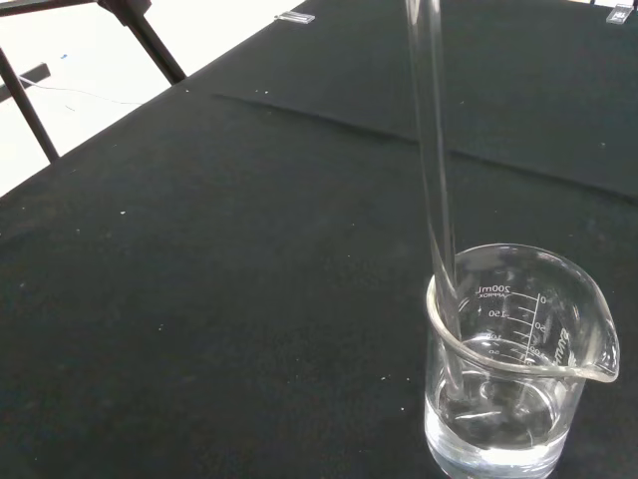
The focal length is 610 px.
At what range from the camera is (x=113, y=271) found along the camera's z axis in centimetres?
41.0

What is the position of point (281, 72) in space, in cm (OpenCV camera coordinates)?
(-4.0, -16.7, 60.6)

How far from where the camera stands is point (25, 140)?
6.447ft

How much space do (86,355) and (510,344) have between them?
0.238 meters

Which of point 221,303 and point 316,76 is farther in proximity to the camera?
point 316,76

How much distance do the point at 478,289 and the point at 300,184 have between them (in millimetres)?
222

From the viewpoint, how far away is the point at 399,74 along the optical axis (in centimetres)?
58.1

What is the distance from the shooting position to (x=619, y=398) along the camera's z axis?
30.9 cm

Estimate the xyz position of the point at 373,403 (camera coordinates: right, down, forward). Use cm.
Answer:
(2.7, 8.5, 31.8)

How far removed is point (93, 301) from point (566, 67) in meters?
0.455

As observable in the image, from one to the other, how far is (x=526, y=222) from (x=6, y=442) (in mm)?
337

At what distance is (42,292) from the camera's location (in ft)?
1.315

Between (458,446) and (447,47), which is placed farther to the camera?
(447,47)

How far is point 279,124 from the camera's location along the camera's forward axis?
533 mm

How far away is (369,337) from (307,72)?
33.7 centimetres

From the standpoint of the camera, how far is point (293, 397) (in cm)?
32.5

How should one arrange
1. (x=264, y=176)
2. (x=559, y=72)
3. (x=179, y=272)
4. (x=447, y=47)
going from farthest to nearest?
(x=447, y=47) → (x=559, y=72) → (x=264, y=176) → (x=179, y=272)

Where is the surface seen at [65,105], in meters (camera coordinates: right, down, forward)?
(-0.886, -0.468, 2.123)

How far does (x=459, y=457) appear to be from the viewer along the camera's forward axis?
0.269 m

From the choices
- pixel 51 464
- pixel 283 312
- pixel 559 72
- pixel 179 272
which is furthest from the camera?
pixel 559 72

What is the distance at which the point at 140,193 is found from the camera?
47.4cm

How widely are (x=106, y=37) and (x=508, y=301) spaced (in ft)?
8.489

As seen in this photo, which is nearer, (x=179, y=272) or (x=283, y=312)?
(x=283, y=312)
